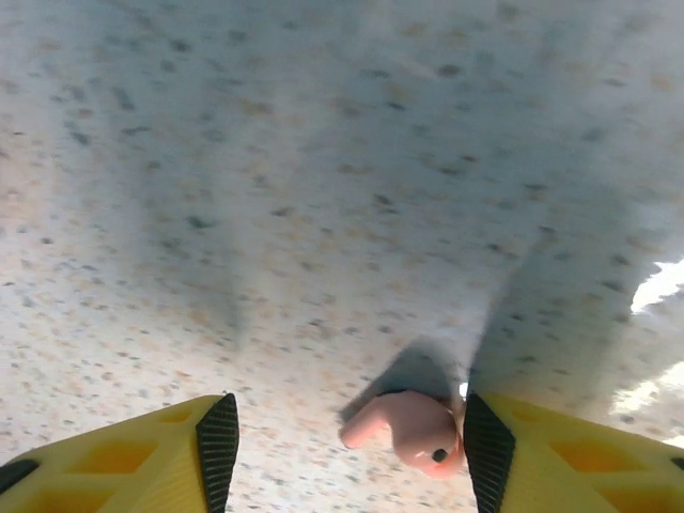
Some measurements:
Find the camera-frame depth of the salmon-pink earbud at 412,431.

9.3 centimeters

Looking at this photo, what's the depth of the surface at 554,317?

8.0 centimeters

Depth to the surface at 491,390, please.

9.2 centimeters

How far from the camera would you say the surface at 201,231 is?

9.3 centimeters

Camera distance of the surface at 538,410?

7.8 centimeters

